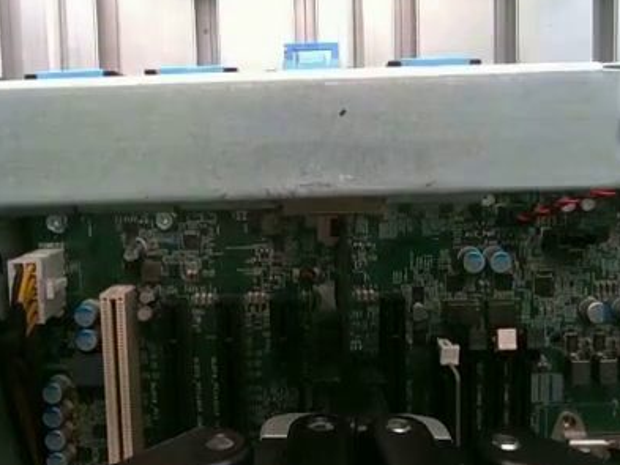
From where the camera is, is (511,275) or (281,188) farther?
(511,275)

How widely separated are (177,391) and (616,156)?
0.196 m

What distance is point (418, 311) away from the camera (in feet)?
0.773

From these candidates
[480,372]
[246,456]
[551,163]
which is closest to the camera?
[551,163]

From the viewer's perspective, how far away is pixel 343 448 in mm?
104

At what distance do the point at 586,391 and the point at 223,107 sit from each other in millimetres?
212

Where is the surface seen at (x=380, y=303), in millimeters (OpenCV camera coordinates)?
(26, 26, 232)

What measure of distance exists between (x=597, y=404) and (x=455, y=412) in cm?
5.9

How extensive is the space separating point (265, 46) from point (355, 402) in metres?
0.143

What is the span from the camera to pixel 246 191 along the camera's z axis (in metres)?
0.082

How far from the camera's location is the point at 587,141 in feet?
0.265

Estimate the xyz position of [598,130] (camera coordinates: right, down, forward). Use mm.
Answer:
(38, -14, 81)

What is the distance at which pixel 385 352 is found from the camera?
235 mm

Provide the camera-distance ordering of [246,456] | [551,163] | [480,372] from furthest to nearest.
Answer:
1. [480,372]
2. [246,456]
3. [551,163]

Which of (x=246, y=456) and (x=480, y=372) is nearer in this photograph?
(x=246, y=456)

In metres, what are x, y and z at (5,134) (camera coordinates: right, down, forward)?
(-0.040, -0.013, 0.080)

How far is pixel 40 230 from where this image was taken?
23.5 centimetres

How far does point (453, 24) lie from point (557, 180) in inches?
7.02

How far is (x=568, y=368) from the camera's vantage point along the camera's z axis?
9.26 inches

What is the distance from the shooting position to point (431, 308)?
23.7cm

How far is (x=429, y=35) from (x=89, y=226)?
151mm

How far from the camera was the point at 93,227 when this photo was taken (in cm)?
23.5
